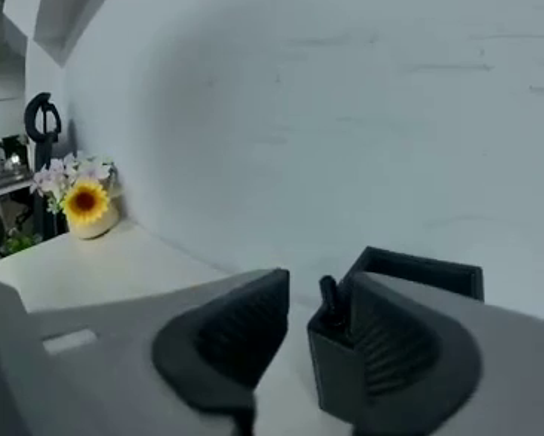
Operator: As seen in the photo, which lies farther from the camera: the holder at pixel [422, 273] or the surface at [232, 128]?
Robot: surface at [232, 128]
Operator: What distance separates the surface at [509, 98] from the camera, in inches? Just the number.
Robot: 3.4
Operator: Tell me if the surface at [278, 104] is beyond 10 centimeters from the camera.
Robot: Yes.
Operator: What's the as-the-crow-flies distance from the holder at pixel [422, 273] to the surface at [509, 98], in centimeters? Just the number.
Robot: 14.0
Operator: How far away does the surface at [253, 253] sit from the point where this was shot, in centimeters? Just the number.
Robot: 30.0
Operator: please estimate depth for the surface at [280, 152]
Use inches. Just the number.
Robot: 8.5
